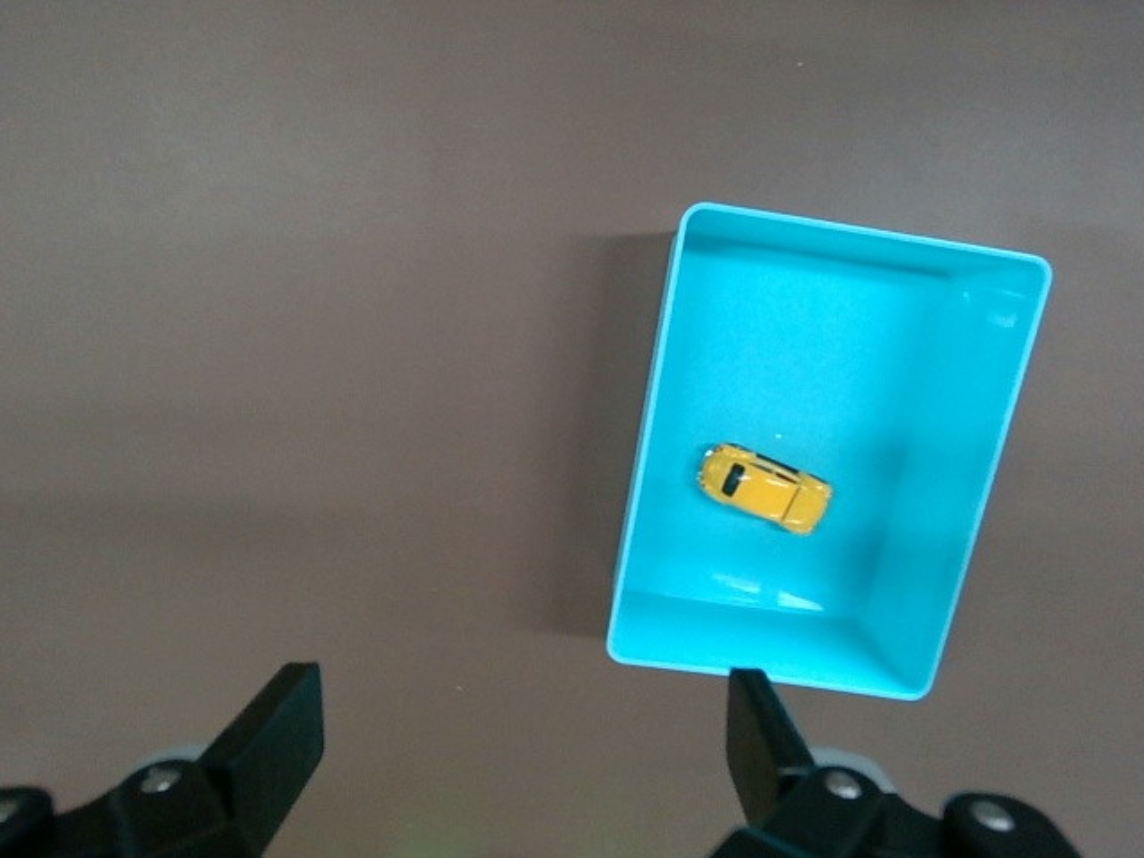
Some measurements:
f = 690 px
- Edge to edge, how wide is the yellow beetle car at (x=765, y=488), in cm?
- 4.4 cm
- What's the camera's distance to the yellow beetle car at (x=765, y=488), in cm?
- 53.9 cm
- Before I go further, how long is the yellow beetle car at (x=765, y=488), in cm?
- 10.3 cm
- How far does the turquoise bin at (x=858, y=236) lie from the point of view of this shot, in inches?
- 17.6 in
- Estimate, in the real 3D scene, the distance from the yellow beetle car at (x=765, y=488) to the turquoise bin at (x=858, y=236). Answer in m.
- 0.197 m
